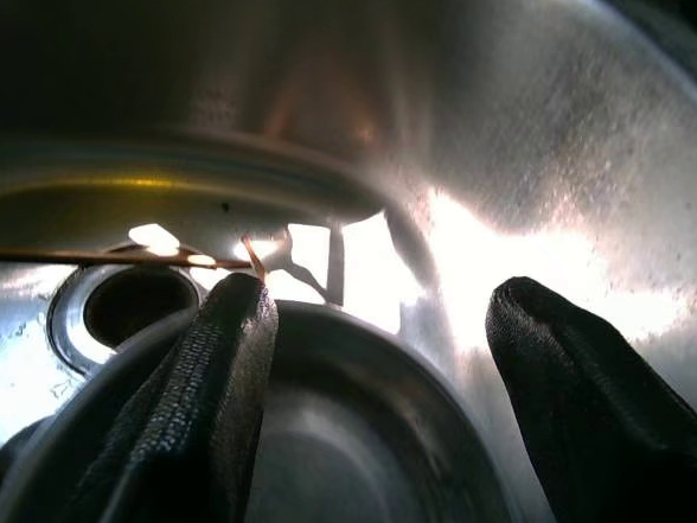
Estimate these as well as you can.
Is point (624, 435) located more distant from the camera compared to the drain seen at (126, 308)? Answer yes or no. no
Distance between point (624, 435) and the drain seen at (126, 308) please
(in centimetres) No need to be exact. 32 cm
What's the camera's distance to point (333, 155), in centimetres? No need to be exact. 36 cm
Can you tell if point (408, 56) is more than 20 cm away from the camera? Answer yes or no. yes
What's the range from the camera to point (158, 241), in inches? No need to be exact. 14 in
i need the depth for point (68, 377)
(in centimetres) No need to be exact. 28 cm
